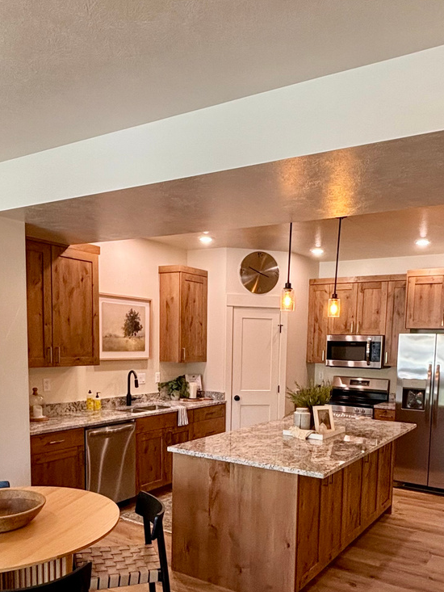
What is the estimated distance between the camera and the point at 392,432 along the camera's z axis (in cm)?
379

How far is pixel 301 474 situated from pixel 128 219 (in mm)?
2081

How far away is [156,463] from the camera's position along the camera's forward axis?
4.84 metres

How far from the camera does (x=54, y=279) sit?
441 cm

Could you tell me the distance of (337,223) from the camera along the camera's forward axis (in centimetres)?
464

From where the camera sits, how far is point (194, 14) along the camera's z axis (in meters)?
1.91

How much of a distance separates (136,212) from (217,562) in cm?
238

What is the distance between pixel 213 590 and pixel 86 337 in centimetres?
266

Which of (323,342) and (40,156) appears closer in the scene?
(40,156)

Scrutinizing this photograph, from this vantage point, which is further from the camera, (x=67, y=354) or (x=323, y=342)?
(x=323, y=342)

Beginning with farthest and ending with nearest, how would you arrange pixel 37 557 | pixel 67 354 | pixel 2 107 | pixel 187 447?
pixel 67 354 → pixel 187 447 → pixel 2 107 → pixel 37 557

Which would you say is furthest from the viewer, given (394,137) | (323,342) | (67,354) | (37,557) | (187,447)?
(323,342)

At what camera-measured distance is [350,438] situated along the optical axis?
3563mm

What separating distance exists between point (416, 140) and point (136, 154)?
4.79 feet

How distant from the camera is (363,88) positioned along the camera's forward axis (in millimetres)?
2161

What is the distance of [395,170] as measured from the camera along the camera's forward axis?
242cm

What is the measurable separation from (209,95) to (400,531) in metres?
3.63

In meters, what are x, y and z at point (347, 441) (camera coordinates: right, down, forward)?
(0.95, 1.11, 3.44)

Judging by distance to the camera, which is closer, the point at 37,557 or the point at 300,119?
the point at 37,557

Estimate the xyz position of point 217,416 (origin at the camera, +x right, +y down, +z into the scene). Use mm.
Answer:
(-48, 1532, 5796)

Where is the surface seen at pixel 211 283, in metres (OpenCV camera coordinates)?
(-0.12, -0.08, 6.24)

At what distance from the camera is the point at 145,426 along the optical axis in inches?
187

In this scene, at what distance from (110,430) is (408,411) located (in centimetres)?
330
